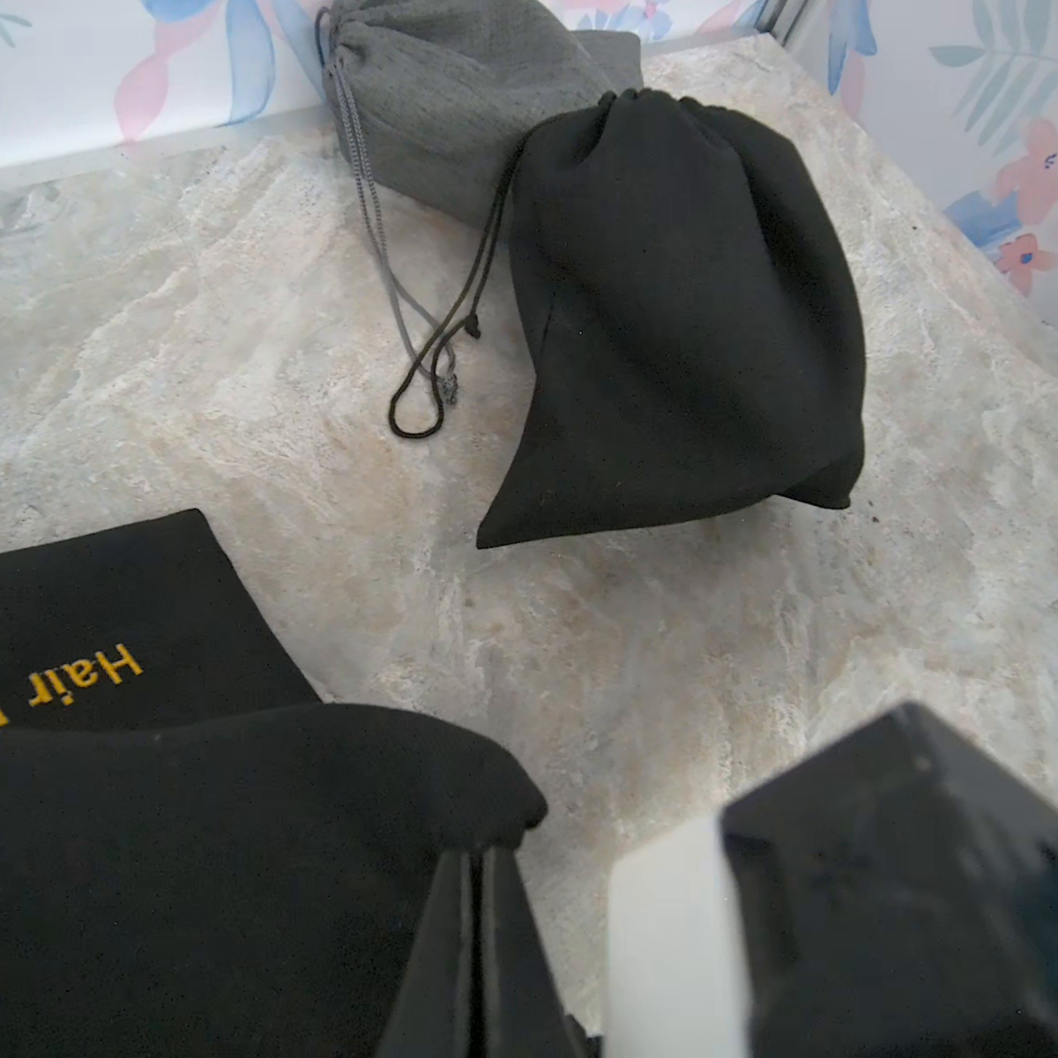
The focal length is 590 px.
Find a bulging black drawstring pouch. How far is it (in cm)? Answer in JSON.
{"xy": [678, 262], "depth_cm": 23.9}
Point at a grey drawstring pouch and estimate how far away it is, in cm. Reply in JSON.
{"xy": [443, 75], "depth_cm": 31.2}
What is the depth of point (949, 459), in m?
0.383
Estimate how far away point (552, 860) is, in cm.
25.2
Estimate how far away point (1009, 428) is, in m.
0.405
